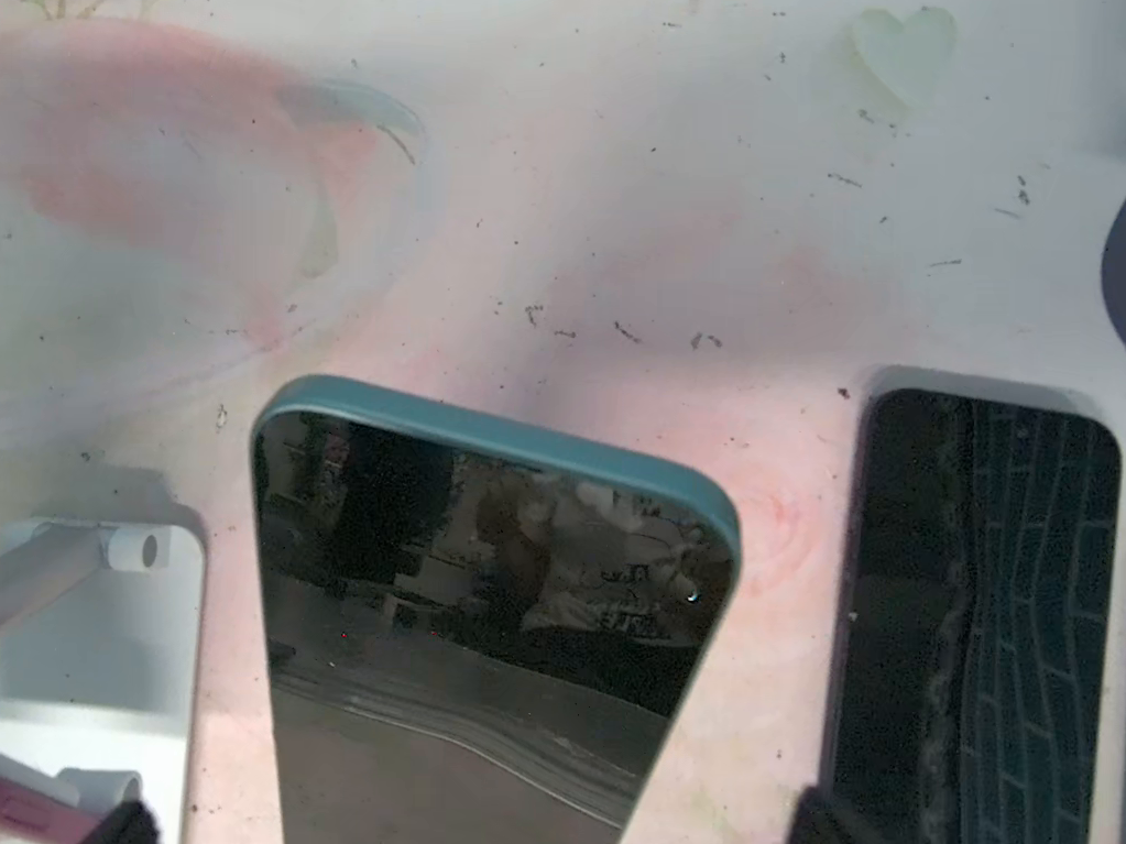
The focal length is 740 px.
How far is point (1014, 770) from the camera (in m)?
0.214
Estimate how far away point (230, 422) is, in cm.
25.1
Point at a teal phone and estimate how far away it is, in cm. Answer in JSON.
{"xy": [500, 572], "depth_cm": 11.0}
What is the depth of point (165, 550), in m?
0.237
